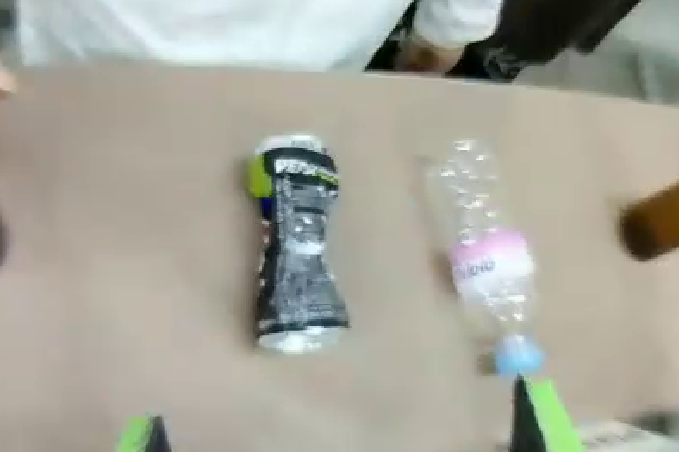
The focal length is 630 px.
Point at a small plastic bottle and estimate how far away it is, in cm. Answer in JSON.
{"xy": [488, 251], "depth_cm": 41.5}
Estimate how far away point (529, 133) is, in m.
0.528
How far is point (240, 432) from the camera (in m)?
0.376
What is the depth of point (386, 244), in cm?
44.8
